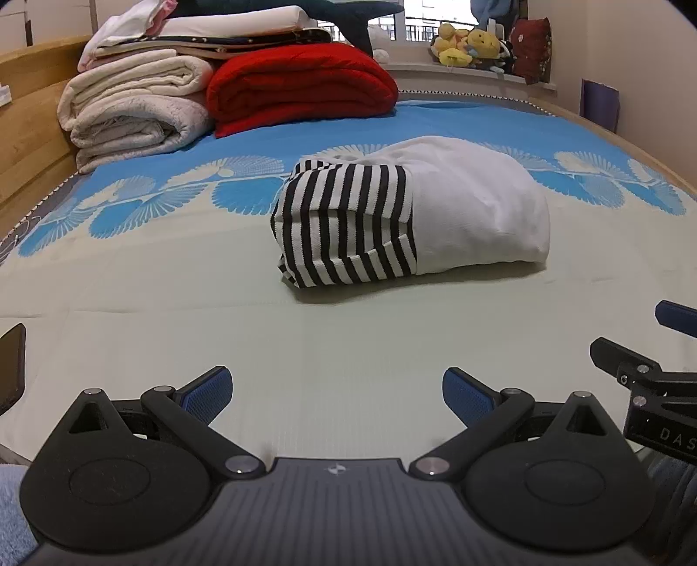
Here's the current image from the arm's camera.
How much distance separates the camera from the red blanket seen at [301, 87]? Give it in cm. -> ~83.4 cm
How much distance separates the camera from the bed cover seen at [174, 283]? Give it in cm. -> ~36.3 cm
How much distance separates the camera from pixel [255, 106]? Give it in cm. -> ~86.6 cm
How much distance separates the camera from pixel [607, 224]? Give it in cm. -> ~40.6 cm
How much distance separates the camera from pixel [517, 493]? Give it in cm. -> ~4.6 cm
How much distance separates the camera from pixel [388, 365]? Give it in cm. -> ~26.1 cm
